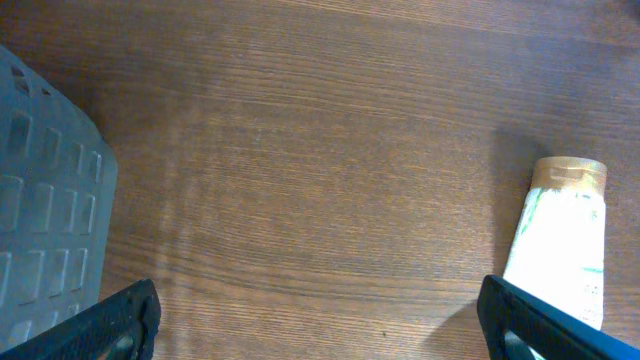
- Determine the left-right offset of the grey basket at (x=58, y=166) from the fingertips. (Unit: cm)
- Left by 16.3 centimetres.
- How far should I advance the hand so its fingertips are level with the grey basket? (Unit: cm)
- 11.2 centimetres.
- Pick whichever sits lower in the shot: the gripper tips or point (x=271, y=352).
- Point (x=271, y=352).
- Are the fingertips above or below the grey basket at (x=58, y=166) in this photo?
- Below.
